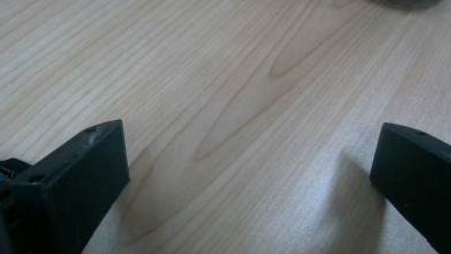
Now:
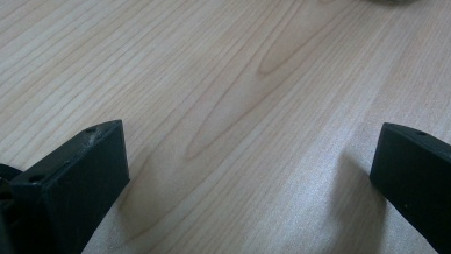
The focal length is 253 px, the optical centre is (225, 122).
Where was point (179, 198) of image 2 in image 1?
[188, 198]
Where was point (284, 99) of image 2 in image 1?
[295, 102]
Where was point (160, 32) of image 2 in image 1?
[173, 31]
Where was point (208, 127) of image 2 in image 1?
[219, 128]
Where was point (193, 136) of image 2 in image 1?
[203, 137]
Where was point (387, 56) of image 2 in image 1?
[401, 62]
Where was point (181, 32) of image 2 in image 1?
[194, 31]
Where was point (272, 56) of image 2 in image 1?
[284, 58]
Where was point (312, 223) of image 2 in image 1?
[321, 227]
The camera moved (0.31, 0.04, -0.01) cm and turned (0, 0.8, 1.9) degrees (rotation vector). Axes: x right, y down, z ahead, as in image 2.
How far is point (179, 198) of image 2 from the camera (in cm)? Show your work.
Match in image 1: (188, 198)
Lens distortion: small
With the camera's turn undone = (188, 198) rotated by (0, -0.8, -1.9) degrees = (187, 199)
Disparity in x = 187 - 179 = 8 px, too small to triangulate
Depth ~ 9.3 cm
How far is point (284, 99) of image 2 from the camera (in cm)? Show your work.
Match in image 1: (295, 102)
Lens distortion: small
With the camera's turn undone = (295, 102) rotated by (0, -0.8, -1.9) degrees = (291, 100)
Disparity in x = 291 - 284 = 7 px, too small to triangulate
Depth ~ 11.1 cm
